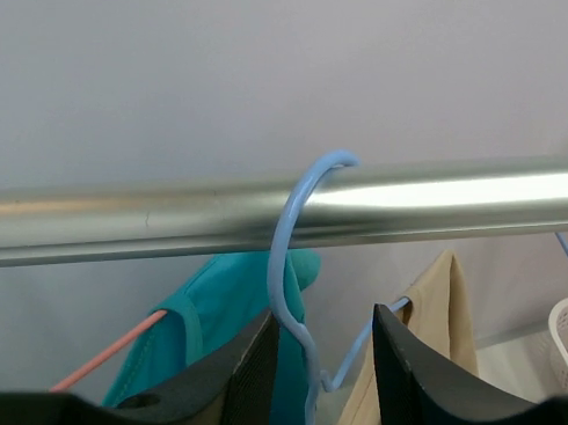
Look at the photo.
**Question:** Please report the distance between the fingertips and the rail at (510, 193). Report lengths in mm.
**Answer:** 69mm.

